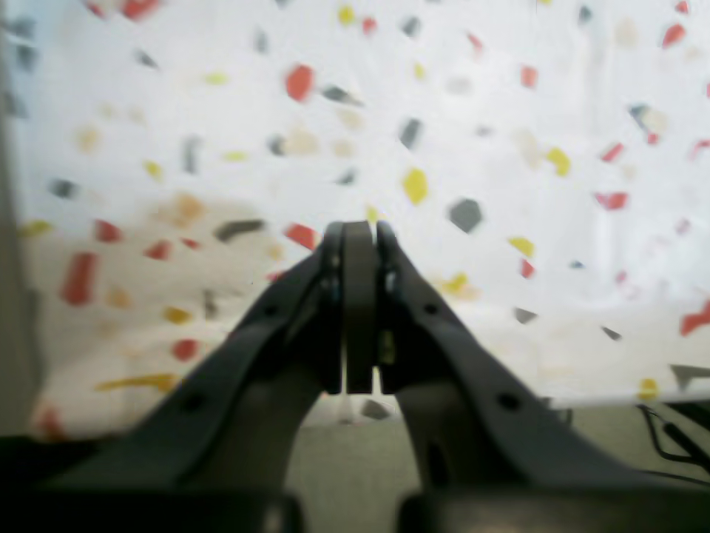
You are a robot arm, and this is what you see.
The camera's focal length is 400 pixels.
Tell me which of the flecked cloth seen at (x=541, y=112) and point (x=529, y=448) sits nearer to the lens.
point (x=529, y=448)
